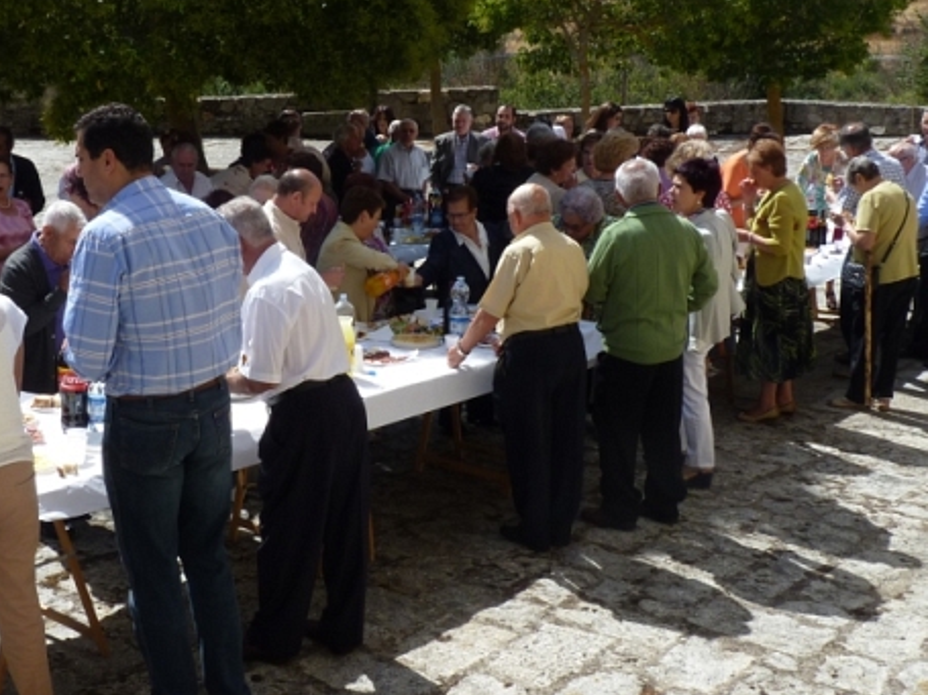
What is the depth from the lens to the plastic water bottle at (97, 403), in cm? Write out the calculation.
Opposite edges: (98, 381), (97, 429)
Physical size parallel to the image plane ≈ 18.6 cm
Size in the image = √((98 - 97)² + (429 - 381)²) = 48 px
Focal length ≈ 1300 px
Depth = focal length × physical size / size in the image = 1300 × 18.6 / 48 = 503.8 cm
